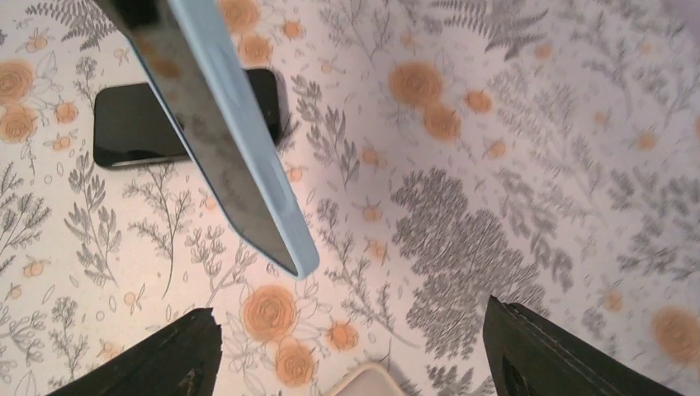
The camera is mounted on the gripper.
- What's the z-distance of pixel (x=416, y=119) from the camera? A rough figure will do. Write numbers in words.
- thirty centimetres
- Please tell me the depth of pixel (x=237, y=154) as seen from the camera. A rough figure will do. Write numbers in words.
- twelve centimetres
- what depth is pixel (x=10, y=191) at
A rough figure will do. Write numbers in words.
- twenty-seven centimetres
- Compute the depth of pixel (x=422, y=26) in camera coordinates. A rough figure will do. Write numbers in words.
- thirty-two centimetres
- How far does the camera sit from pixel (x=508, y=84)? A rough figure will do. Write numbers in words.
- thirty-one centimetres
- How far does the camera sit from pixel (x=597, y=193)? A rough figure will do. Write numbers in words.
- twenty-nine centimetres
